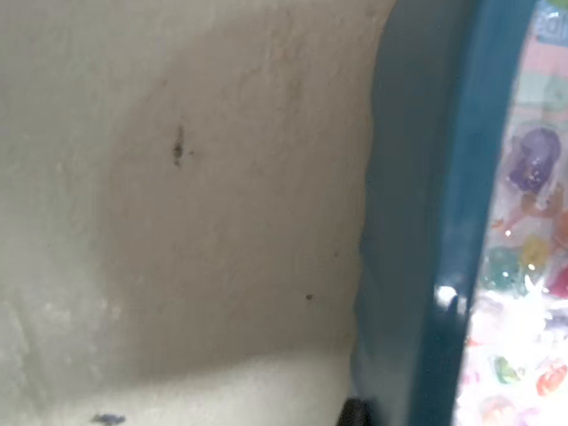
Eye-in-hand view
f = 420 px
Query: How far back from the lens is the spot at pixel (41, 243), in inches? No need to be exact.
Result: Its depth is about 4 in.
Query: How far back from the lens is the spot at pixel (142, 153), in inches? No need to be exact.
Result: Its depth is about 4 in.
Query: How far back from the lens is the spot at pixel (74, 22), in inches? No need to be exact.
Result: Its depth is about 4 in.
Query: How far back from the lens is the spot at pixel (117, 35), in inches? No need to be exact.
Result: Its depth is about 4 in.
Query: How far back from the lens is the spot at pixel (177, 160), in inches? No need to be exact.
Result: Its depth is about 4 in.
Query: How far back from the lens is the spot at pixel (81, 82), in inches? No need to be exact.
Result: Its depth is about 4 in.
